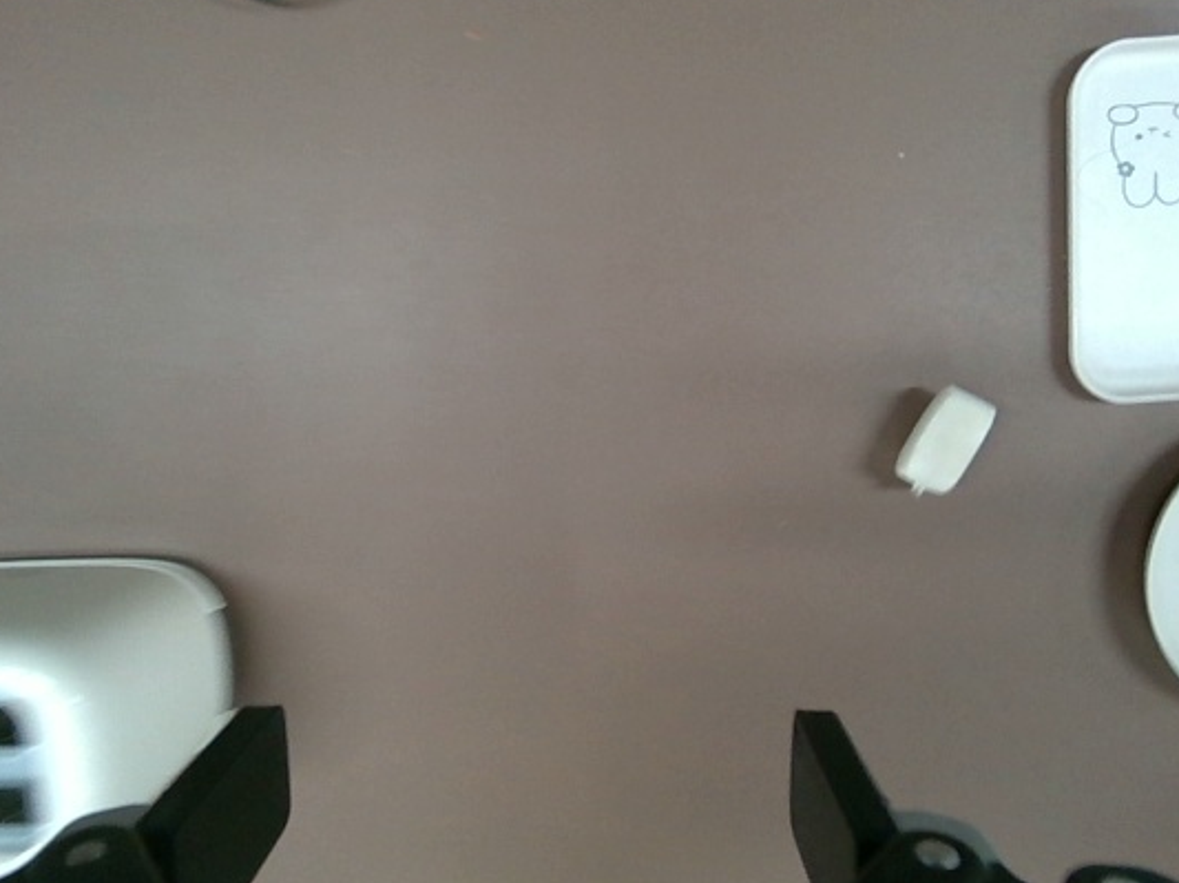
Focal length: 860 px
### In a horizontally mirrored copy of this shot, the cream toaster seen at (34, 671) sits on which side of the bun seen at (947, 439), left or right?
right

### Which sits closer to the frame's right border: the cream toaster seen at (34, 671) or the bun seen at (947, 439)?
the bun

